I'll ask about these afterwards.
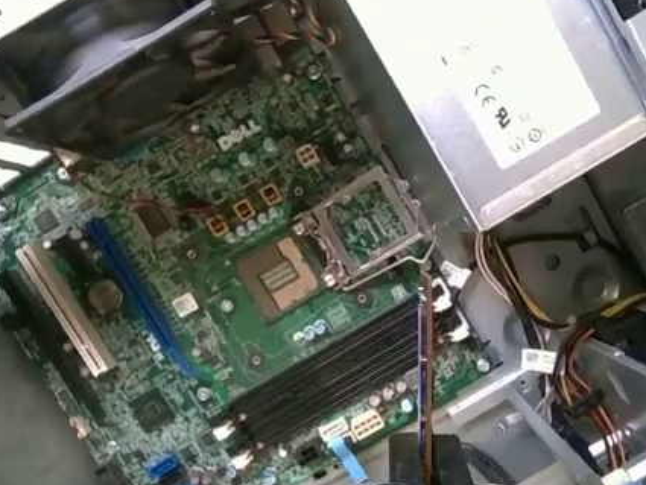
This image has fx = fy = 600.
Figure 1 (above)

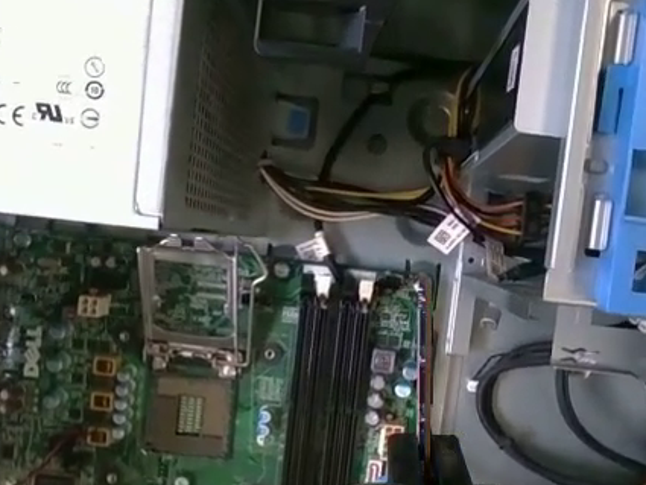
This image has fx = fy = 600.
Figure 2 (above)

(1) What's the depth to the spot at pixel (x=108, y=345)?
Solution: about 12.5 inches
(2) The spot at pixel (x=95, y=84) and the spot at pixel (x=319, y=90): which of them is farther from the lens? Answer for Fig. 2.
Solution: the spot at pixel (x=319, y=90)
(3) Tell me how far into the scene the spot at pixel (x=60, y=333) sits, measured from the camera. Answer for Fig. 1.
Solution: about 14.7 inches
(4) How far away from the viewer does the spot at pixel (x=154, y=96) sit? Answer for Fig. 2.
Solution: about 6.7 inches
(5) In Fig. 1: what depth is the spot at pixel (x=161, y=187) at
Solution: about 14.7 inches
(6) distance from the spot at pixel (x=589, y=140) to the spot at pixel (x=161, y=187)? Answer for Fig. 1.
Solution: about 9.8 inches
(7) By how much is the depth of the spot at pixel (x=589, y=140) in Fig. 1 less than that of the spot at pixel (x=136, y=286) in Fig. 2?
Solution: 3.9 inches
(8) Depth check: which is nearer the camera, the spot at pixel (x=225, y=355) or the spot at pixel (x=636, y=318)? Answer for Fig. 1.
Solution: the spot at pixel (x=636, y=318)
